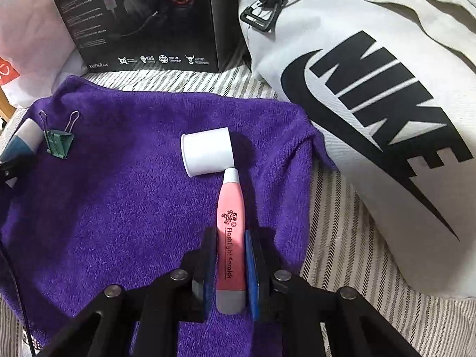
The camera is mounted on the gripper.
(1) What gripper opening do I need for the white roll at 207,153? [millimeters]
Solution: It's about 32 mm across.
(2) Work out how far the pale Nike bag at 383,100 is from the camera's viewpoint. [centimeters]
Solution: Looks like 7.8 cm.
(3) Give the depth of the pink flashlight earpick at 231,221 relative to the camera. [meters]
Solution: Maybe 0.120 m.
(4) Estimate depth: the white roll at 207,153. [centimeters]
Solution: 13.2 cm, roughly.
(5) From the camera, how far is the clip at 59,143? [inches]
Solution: It's roughly 6.3 in from the lens.
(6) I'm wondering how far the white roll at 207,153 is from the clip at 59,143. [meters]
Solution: It's about 0.158 m.
